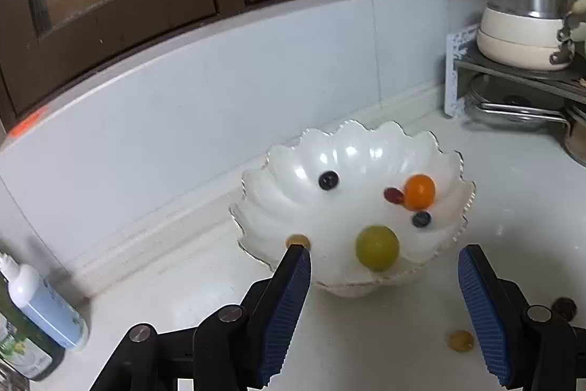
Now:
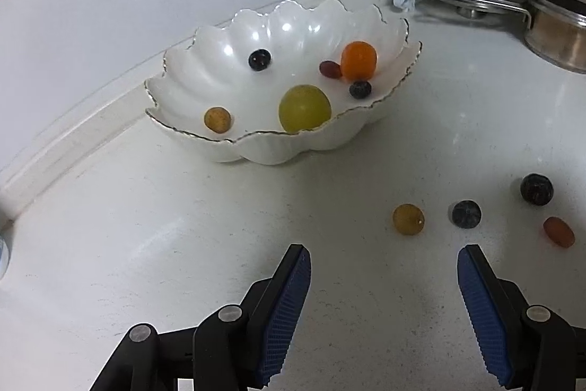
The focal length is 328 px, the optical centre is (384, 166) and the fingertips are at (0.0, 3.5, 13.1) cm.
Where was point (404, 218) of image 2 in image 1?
[458, 342]
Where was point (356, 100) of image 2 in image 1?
[417, 229]
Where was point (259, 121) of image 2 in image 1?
[335, 248]
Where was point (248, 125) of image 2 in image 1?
[326, 251]
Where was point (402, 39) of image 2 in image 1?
[457, 172]
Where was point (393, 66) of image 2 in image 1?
[450, 197]
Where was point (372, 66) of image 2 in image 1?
[431, 198]
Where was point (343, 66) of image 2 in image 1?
[406, 197]
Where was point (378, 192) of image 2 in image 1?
[436, 319]
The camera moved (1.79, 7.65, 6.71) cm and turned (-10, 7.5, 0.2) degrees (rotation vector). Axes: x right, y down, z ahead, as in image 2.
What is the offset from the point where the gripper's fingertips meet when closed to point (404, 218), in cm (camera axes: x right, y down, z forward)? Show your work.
In image 1: (458, 342)
Lens distortion: too large to triangulate
Depth by eye ≈ 23.1 cm
Right of the camera = (x - centre x) * depth / focal length = (404 - 384) * 23.1 / 328 = 1.4 cm
Down from the camera = (y - centre y) * depth / focal length = (218 - 166) * 23.1 / 328 = 3.7 cm
Offset = (right, down, depth) - fingertips = (1.4, 3.7, 23.1) - (0.0, 3.5, 13.1) = (1.4, 0.2, 10.0) cm
If I closed now, would that point be between the fingertips? no
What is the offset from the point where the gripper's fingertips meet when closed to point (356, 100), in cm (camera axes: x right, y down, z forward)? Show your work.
In image 1: (417, 229)
Lens distortion: small
Without the rotation = (417, 229) rotated by (10, -7.5, -0.2) degrees = (374, 171)
Parallax in y = 171 - 100 = 71 px
Pixels from centre = 171 - 166 = 5 px
Depth = (focal length * move down - pixels from centre * move ahead) / parallax = (328 * 7.65 - 5 * 6.71) / 71 = (2509.2 - 33.55) / 71 = 2475.65 / 71 = 34.9 cm
Right of the camera ≈ -3.1 cm
Down from the camera ≈ -7.2 cm
Offset = (right, down, depth) - fingertips = (-3.1, -7.2, 34.9) - (0.0, 3.5, 13.1) = (-3.1, -10.7, 21.8) cm
If I closed now, would that point be between the fingertips? no
